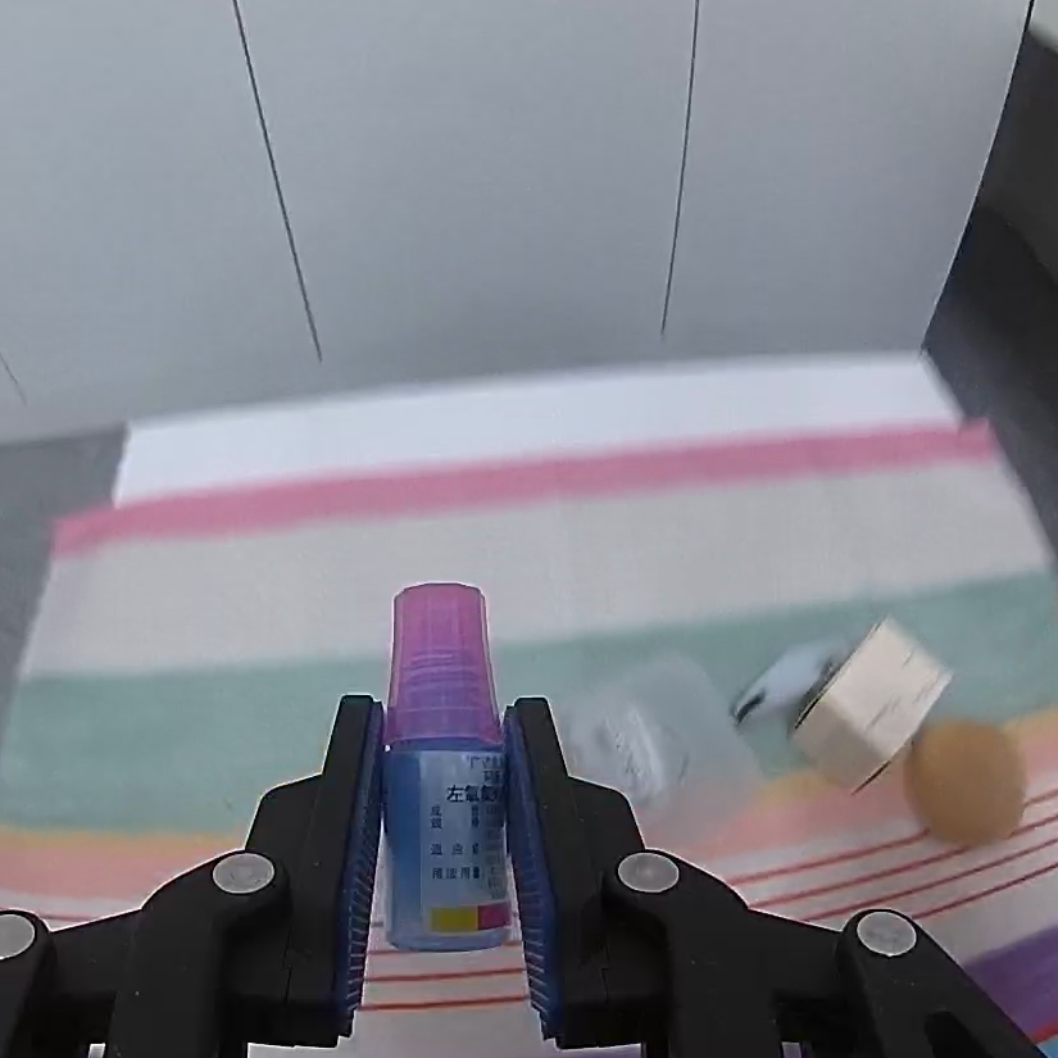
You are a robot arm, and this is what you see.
Prompt: will need to grip the purple cap, how wide is it
[inches]
Response: 0.6 inches

Prompt: What depth does the camera see the striped cloth at (inches)?
Response: 16.1 inches

Prompt: From where this photo was taken, how far away is the tan sponge (inches)?
Response: 11.6 inches

Prompt: Is the cream box or the purple cap the nearer one?
Response: The purple cap

Prompt: How far is it from the purple cap @ (445, 667) over to the striped cloth @ (570, 544) (inches)?
Response: 11.6 inches

